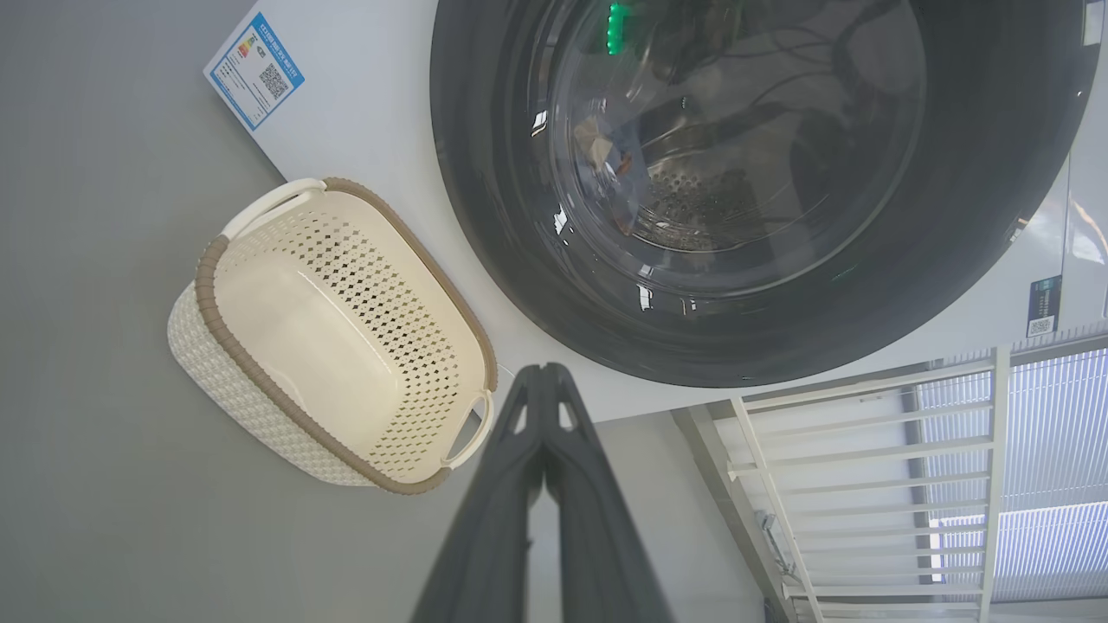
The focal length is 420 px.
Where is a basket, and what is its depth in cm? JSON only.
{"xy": [329, 340], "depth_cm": 50.0}
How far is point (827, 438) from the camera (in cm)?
154.7
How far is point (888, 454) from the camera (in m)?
1.45
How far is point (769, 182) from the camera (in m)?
0.38
